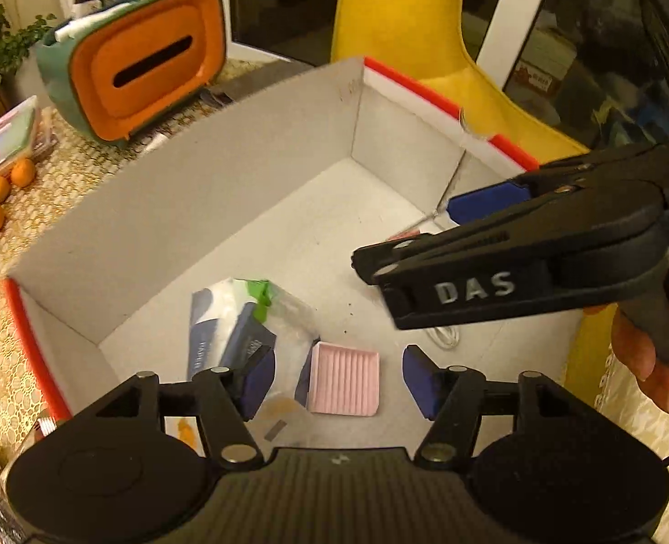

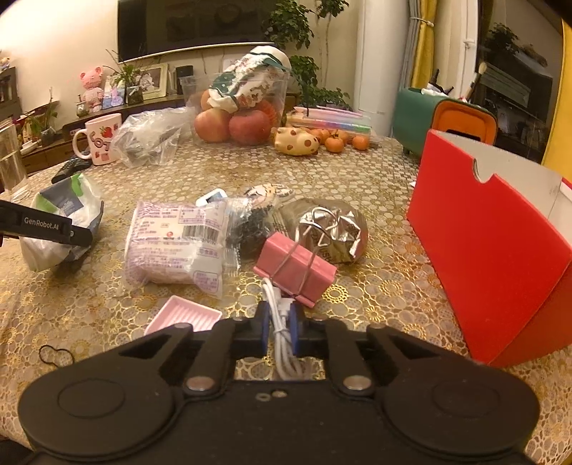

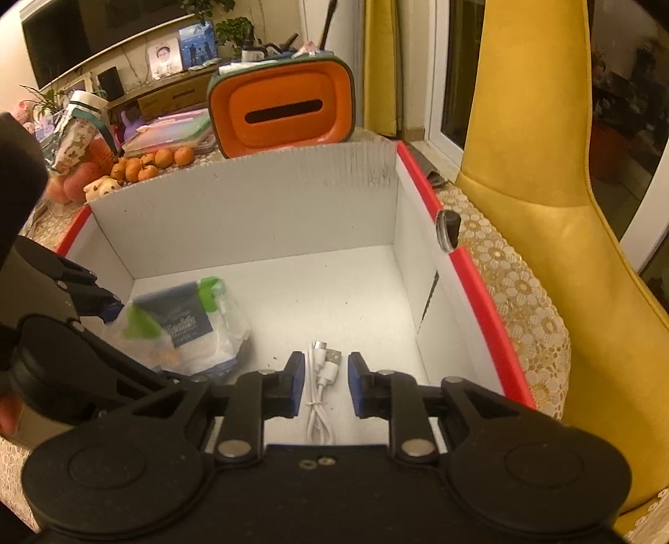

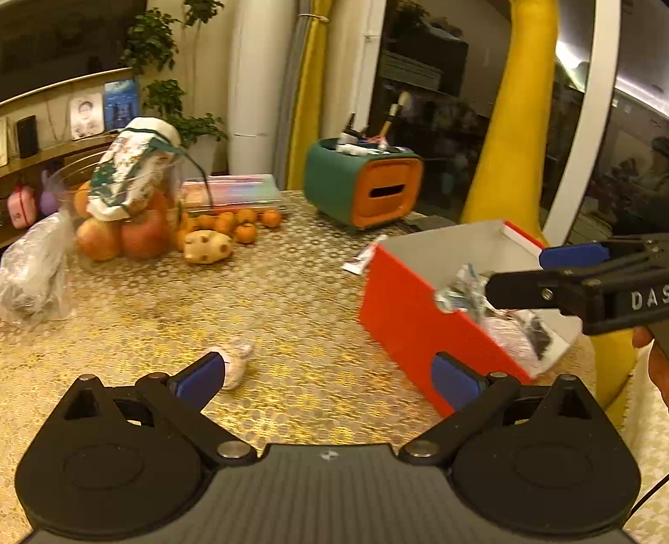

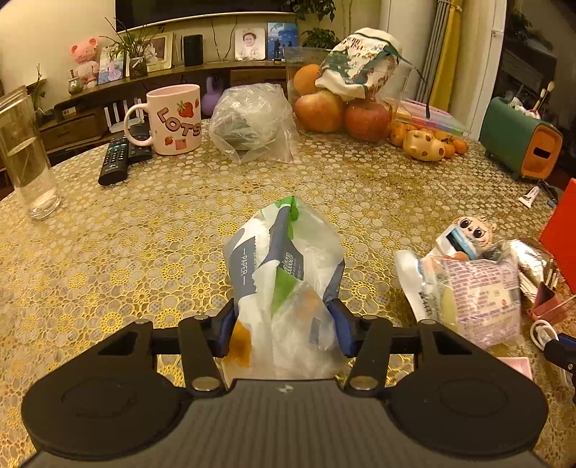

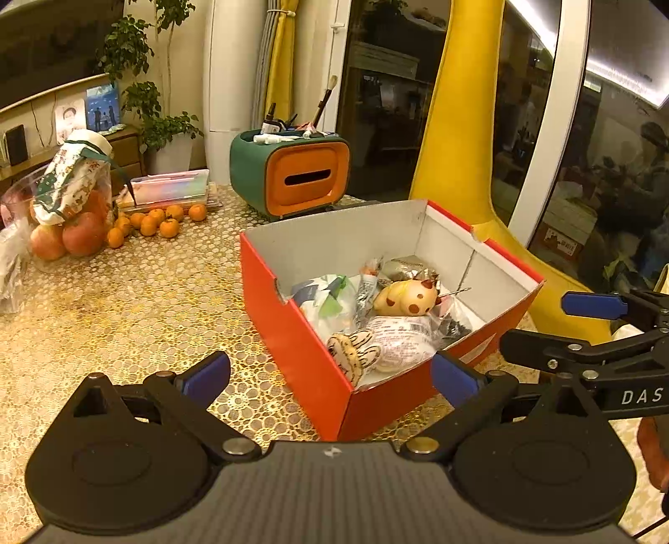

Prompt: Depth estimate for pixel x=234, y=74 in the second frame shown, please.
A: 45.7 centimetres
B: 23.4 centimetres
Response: A

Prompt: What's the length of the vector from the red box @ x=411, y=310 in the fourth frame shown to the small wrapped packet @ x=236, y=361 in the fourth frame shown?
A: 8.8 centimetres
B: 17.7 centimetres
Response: B

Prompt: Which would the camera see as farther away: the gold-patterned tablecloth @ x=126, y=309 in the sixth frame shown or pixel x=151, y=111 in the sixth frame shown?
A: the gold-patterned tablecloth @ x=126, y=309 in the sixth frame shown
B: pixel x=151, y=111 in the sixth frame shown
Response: B

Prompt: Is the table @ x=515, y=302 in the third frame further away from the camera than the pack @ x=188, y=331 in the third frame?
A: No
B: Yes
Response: B

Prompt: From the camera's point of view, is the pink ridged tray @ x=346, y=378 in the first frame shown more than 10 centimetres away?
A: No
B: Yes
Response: B

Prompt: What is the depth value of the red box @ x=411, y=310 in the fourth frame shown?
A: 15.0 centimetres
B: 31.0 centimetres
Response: B

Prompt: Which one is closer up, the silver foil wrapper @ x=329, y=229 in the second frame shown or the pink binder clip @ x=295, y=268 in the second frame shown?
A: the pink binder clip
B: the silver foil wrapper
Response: A

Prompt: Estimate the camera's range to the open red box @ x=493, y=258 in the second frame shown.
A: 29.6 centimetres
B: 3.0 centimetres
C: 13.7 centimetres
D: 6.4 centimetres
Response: C

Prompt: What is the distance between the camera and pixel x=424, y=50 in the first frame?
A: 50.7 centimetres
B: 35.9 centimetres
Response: B

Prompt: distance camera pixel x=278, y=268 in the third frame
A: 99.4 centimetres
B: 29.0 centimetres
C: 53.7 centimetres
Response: B

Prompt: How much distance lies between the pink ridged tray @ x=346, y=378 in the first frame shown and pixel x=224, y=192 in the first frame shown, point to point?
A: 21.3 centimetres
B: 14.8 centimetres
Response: B

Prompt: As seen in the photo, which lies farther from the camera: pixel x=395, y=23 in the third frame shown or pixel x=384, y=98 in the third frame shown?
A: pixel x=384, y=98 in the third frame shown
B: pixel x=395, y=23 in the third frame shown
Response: A

